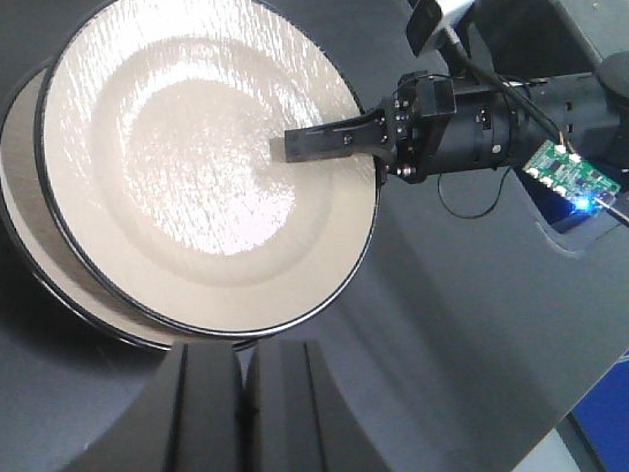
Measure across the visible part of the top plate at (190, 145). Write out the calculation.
Physical span ≈ 21.0 cm
Endpoints: (77, 32), (338, 293)
Apparent span = √((338 - 77)² + (293 - 32)²) = 369 px
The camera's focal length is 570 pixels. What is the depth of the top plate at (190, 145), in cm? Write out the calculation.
Distance = focal length × physical span / apparent span = 570 × 21.0 / 369 = 32.4 cm
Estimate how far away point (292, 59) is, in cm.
38.4
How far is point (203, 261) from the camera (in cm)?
33.1
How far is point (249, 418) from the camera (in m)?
0.09
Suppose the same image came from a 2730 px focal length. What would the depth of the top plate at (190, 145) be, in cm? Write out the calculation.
Distance = focal length × physical span / apparent span = 2730 × 21.0 / 369 = 155.4 cm
